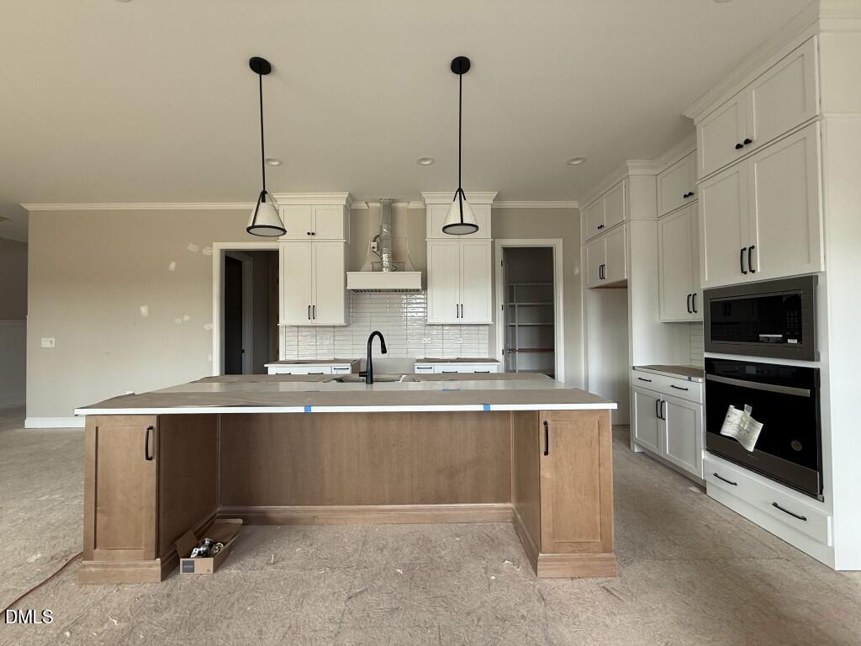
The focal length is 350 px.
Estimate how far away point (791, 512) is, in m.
2.036
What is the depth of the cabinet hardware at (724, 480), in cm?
248.7
